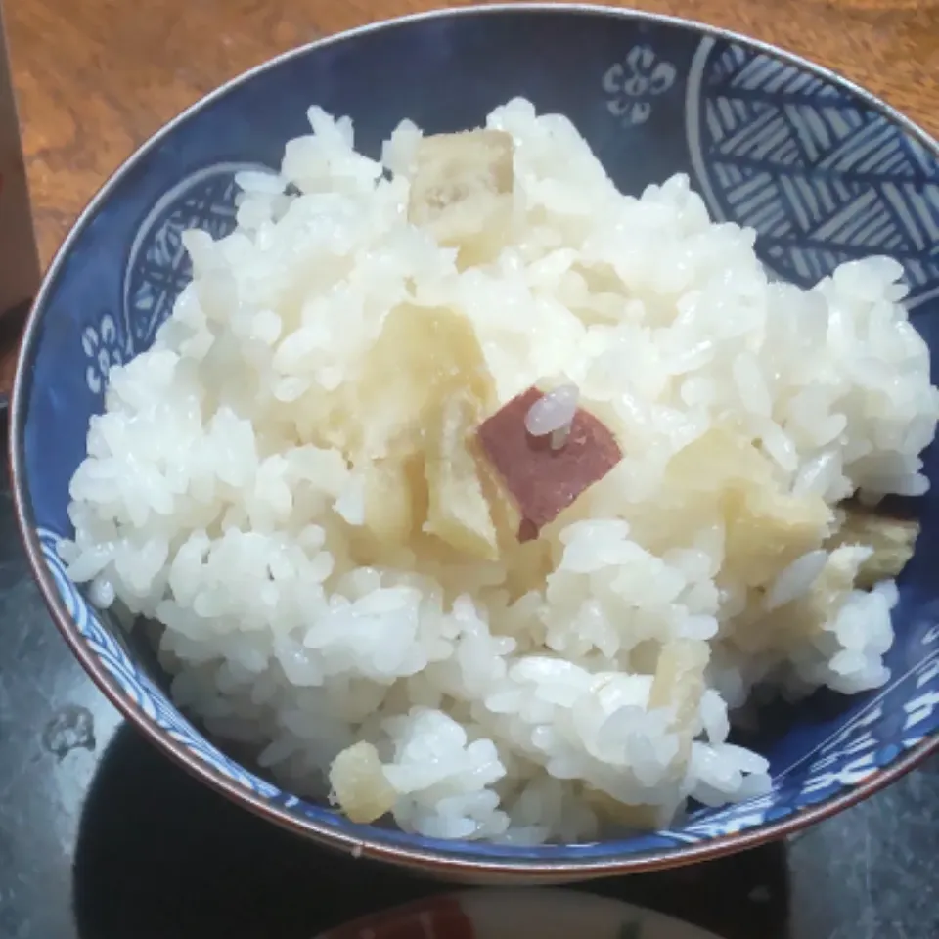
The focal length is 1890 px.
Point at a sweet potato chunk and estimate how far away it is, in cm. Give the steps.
Position in the image: (542, 463)
Edge pixels: (481, 447), (606, 472)
Apparent size = √((606 - 481)² + (472 - 447)²) = 127 px
True size ≈ 1.5 cm
Distance from the camera = focal length × true size / apparent size = 1890 × 1.5 / 127 = 22.3 cm
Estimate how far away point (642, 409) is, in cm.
23.1
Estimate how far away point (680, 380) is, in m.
0.24
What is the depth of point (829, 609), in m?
0.23
